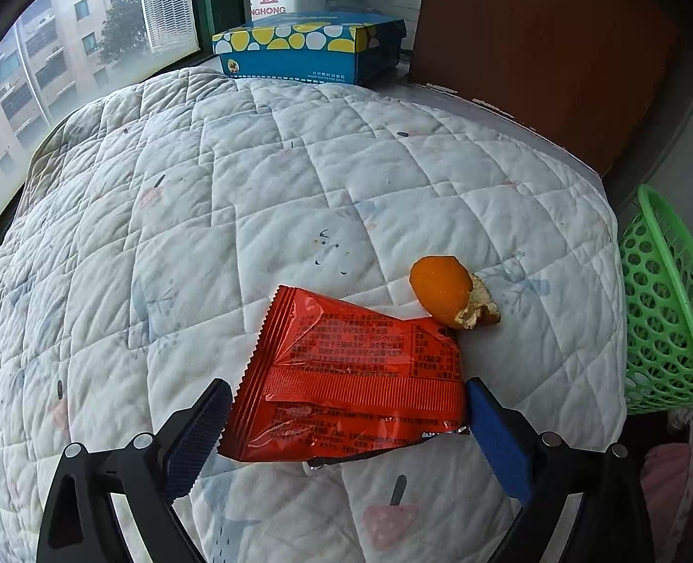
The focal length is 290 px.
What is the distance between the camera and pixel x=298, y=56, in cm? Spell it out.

twenty-six centimetres

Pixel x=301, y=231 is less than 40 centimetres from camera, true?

yes

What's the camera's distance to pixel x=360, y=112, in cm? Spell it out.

twenty-four centimetres

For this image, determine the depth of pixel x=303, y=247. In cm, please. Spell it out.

sixteen centimetres

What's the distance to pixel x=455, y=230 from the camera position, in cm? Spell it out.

seventeen centimetres

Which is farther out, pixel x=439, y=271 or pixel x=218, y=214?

pixel x=218, y=214

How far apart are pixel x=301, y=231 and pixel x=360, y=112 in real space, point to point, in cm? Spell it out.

sixteen centimetres

